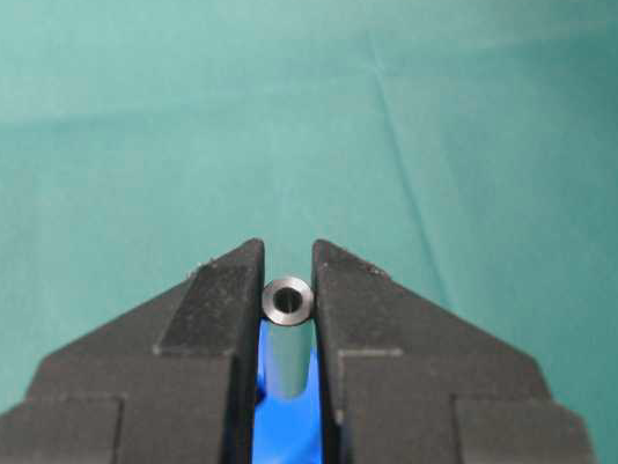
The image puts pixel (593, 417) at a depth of 27.3 cm.
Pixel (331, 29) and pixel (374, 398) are 31.8 cm apart.
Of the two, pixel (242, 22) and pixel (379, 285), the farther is pixel (242, 22).
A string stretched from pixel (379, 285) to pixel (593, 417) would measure 18.6 cm.
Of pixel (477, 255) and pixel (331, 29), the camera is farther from pixel (331, 29).
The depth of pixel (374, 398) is 8.8 cm.
